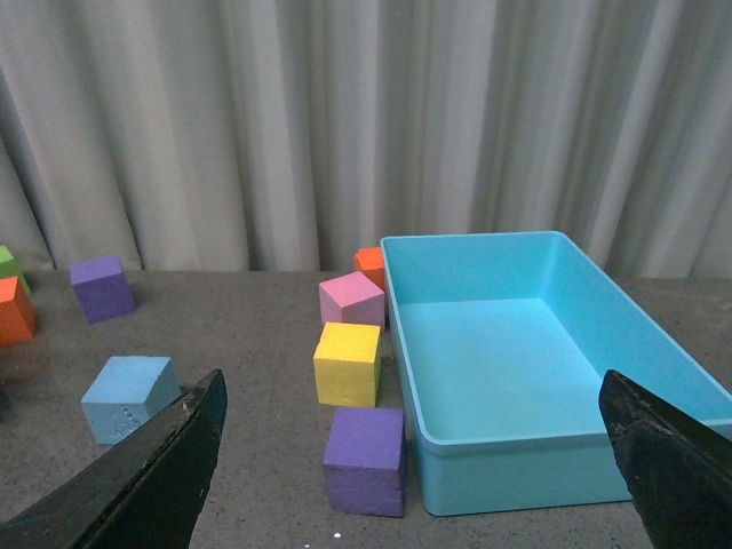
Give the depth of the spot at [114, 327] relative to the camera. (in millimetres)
593 millimetres.
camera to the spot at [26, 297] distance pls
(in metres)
0.595 metres.
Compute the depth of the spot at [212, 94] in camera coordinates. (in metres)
0.595 metres.
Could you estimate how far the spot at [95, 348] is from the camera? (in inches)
21.9 inches.
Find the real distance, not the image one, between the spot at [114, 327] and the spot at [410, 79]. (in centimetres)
52.1 centimetres.
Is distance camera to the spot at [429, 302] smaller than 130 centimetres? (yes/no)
Yes.
